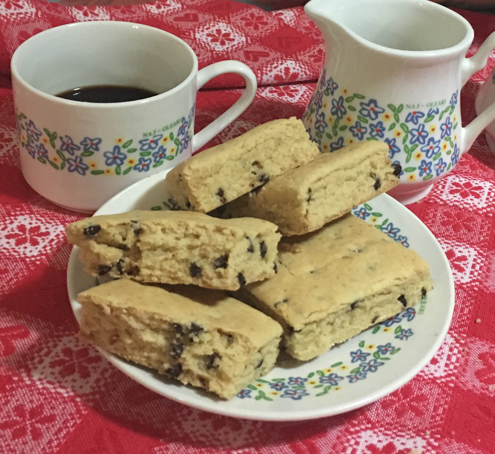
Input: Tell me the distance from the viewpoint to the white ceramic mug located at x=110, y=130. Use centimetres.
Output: 31.2 centimetres
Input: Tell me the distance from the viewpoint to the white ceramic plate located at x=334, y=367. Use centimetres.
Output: 28.2 centimetres
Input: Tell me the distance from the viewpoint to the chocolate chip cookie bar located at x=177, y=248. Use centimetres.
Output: 28.2 centimetres
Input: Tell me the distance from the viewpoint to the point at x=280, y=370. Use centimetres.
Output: 28.1 centimetres
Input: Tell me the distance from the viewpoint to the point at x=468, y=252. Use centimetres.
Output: 35.5 centimetres
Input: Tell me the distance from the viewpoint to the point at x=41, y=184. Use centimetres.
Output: 34.1 centimetres
